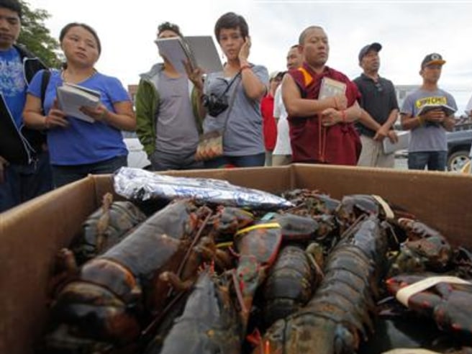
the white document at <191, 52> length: 0.39 m
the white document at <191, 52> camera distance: 2.76 m
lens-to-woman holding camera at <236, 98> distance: 2.96 m
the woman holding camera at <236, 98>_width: 0.38 m
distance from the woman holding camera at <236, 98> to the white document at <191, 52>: 0.39 m
